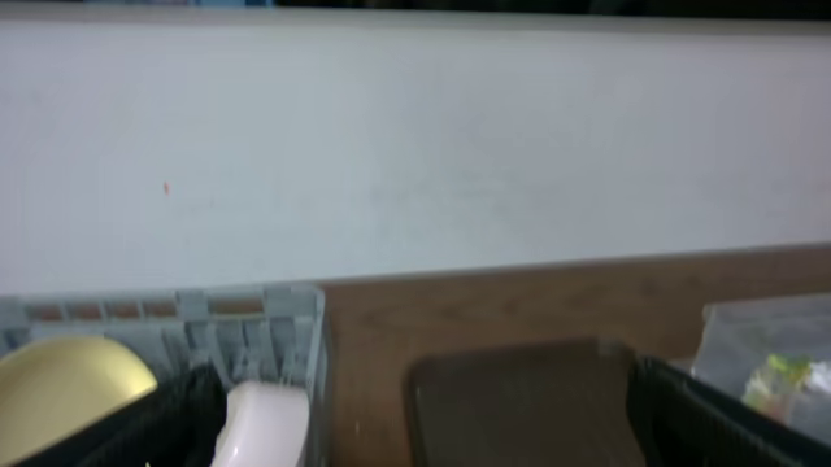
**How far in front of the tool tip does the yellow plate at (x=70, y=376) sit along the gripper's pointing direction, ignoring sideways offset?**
16.7 cm

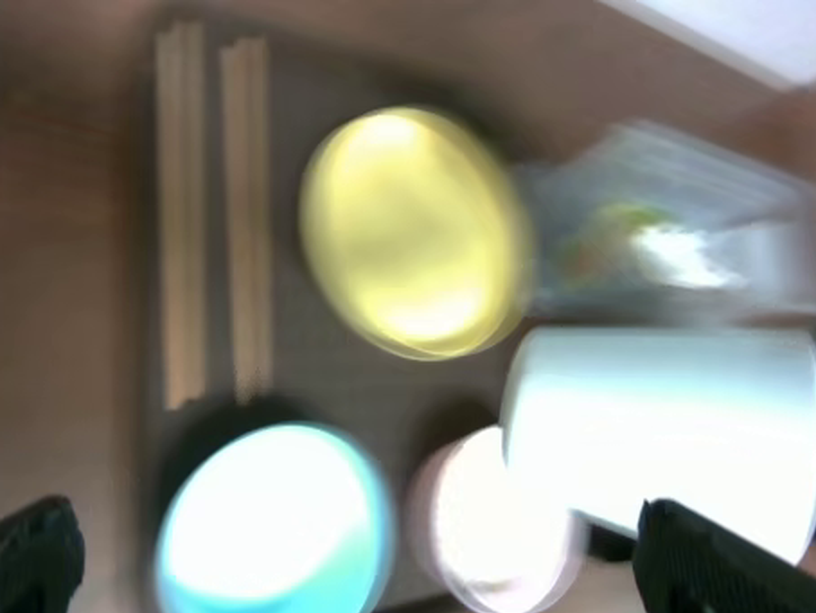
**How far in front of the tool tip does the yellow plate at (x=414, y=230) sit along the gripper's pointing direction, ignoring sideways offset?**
35.7 cm

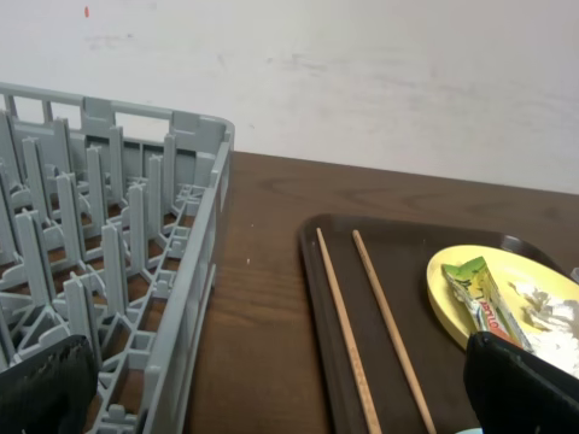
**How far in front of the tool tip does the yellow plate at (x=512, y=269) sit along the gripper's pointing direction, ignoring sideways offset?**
28.9 cm

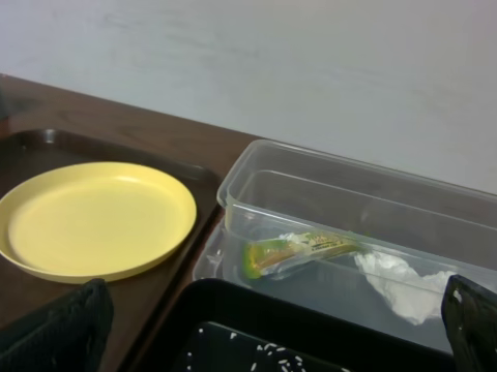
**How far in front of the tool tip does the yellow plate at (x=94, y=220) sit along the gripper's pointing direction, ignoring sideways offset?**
22.6 cm

